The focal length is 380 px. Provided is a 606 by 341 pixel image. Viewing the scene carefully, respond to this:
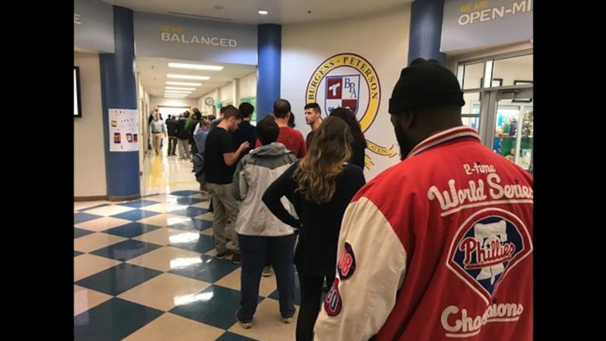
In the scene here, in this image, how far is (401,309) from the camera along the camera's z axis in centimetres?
81

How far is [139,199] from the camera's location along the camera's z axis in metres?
6.89

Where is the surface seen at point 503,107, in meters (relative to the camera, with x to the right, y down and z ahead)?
(2.92, -0.91, 5.47)

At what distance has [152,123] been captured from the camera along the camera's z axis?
15081 mm

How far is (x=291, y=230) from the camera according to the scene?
8.56ft

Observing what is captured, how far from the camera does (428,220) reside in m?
0.78

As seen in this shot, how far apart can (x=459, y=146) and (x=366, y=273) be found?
36 cm

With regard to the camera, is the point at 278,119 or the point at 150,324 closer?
the point at 150,324

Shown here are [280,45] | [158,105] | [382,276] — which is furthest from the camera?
[158,105]

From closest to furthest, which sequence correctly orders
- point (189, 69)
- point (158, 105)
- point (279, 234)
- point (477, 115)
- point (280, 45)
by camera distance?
point (279, 234), point (477, 115), point (280, 45), point (189, 69), point (158, 105)

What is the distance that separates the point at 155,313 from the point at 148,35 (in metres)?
5.63

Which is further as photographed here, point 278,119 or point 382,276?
point 278,119

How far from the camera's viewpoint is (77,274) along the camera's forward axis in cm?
351

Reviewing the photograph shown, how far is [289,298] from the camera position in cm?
274

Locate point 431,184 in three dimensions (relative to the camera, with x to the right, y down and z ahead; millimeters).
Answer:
(272, 31, 795)

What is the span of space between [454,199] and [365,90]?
652cm

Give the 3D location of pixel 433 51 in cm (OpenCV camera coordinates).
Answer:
(202, -185, 580)

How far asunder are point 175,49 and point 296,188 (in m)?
6.05

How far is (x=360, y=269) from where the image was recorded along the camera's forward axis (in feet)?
2.65

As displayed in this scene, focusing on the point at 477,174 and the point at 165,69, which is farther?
the point at 165,69

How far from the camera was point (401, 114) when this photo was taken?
0.94 metres

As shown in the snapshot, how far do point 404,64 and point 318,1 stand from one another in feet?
5.90

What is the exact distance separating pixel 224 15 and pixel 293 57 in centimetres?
153
